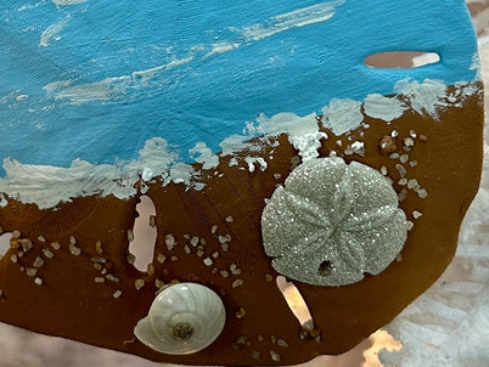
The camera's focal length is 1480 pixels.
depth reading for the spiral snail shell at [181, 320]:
18.6 cm
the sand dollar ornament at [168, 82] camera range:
18.2 cm
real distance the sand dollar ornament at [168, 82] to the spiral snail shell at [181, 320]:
3.0 cm
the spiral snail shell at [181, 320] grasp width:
1.2 cm
